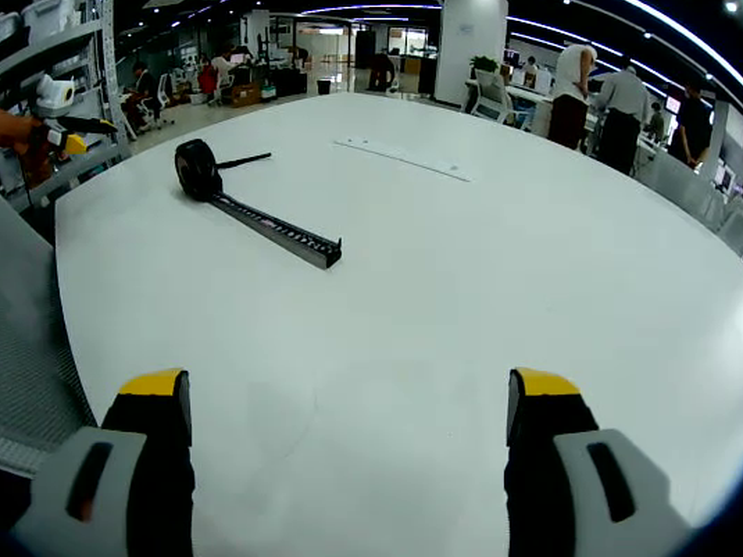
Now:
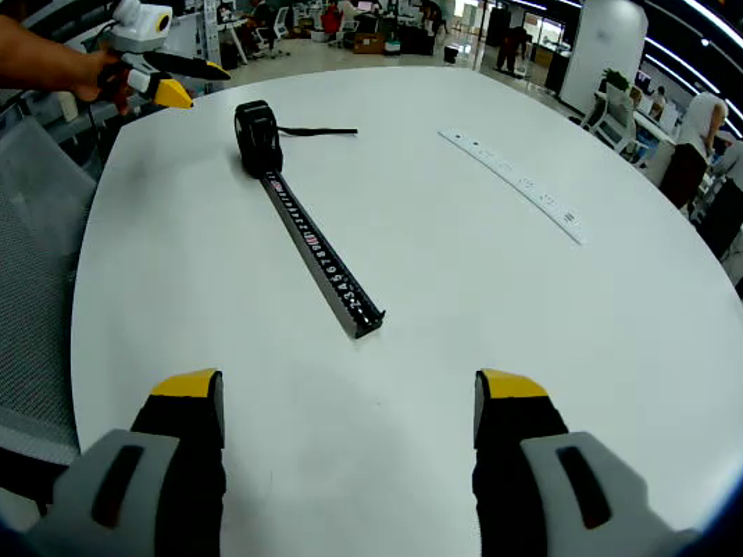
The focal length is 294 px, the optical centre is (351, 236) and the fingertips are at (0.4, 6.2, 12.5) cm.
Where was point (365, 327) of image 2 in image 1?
[331, 258]
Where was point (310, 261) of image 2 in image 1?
[272, 236]
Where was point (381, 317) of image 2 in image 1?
[339, 246]
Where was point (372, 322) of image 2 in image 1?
[334, 252]
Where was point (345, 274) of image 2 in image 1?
[301, 233]
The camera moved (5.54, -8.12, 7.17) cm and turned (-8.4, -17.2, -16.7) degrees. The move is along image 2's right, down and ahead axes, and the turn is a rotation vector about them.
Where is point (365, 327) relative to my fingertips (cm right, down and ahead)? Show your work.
Same point in image 1: (331, 258)
Lens distortion: small
With the camera's turn undone = (331, 258) rotated by (8.4, 17.2, 16.7) degrees = (420, 221)
Disparity in y = 221 − 327 = -106 px
Pixels from centre = 221 − 236 = -15 px
Depth = (focal length × move down − pixels from centre × move ahead) / disparity = (294 × (-8.12) − (-15) × 7.17) / (-106) = (-2387.28 − (-107.55)) / (-106) = -2279.73 / (-106) = 21.5 cm
Right of the camera ≈ 1.1 cm
Down from the camera ≈ 7.0 cm
From the fingertips = (right, down, depth) − fingertips = (1.1, 7.0, 21.5) − (0.4, 6.2, 12.5) = (0.7, 0.8, 9.0) cm
Between the fingers? no
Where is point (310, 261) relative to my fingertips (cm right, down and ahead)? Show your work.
Same point in image 1: (272, 236)
Lens distortion: small
With the camera's turn undone = (272, 236) rotated by (8.4, 17.2, 16.7) degrees = (370, 184)
Disparity in y = 184 − 261 = -77 px
Pixels from centre = 184 − 236 = -52 px
Depth = (focal length × move down − pixels from centre × move ahead) / disparity = (294 × (-8.12) − (-52) × 7.17) / (-77) = (-2387.28 − (-372.84)) / (-77) = -2014.44 / (-77) = 26.2 cm
Right of the camera = (x − centre x) × depth / focal length = (310 − 351) × 26.2 / 294 = -3.7 cm
Down from the camera = (y − centre y) × depth / focal length = (261 − 236) × 26.2 / 294 = 2.2 cm
From the fingertips = (right, down, depth) − fingertips = (-3.7, 2.2, 26.2) − (0.4, 6.2, 12.5) = (-4.1, -4.0, 13.7) cm
Between the fingers? no
